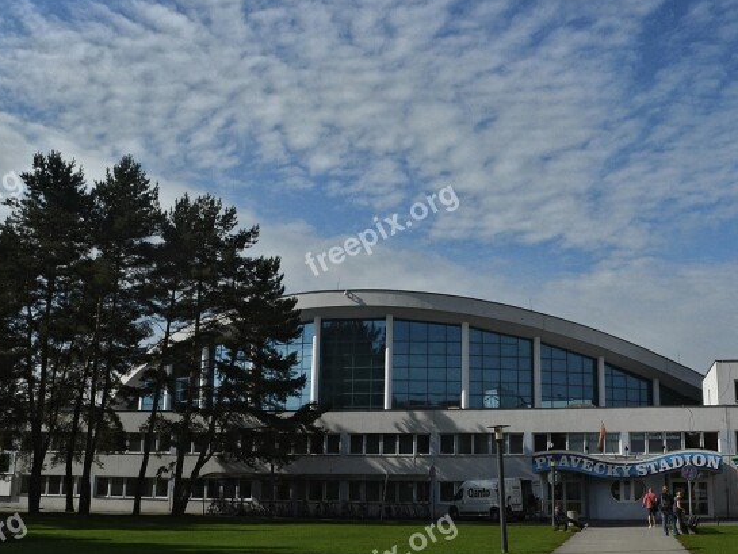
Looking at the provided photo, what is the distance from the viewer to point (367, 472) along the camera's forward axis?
59738 mm

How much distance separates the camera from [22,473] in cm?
6663

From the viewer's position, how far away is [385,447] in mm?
60369

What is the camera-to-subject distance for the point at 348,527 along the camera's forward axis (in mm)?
40774

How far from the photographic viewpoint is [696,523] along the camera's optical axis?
3340 centimetres

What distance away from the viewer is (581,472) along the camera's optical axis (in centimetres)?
5342

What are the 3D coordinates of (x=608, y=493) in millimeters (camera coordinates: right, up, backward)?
(13283, -12017, -54103)

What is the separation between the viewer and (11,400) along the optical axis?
48299 mm

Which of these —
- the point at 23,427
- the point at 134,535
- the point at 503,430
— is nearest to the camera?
the point at 503,430

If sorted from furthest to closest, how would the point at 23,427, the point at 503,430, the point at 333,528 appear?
the point at 23,427, the point at 333,528, the point at 503,430

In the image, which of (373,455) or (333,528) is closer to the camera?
(333,528)

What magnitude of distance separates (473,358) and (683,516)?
3089 cm

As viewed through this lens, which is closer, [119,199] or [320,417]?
[119,199]

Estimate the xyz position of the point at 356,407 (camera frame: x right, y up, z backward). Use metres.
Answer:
(-0.77, -8.33, -63.16)

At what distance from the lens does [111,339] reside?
4873cm

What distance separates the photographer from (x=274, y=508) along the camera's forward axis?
59786 mm

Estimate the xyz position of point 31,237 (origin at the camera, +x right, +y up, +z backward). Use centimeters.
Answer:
(-1671, 195, -4966)

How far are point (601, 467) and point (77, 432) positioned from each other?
90.4 ft

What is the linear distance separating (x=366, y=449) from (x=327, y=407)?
18.2 feet

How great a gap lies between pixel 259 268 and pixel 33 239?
12.0 meters

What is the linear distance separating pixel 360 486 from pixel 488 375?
1070 cm

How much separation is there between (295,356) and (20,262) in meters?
16.1

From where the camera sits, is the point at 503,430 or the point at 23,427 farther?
the point at 23,427
